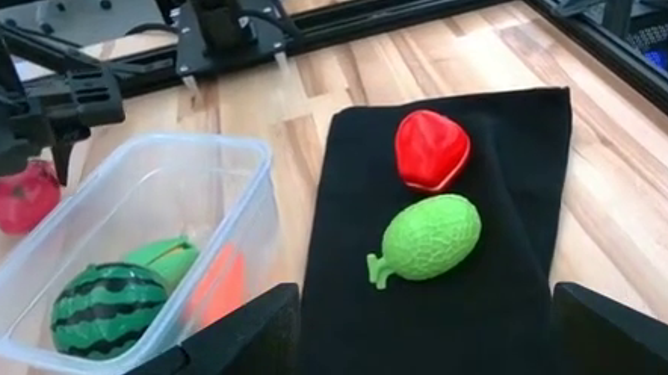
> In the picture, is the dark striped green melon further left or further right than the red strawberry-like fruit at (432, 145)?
Left.
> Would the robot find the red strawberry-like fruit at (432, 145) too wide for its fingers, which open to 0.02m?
Yes.
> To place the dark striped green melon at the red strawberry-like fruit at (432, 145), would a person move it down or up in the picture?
Up.
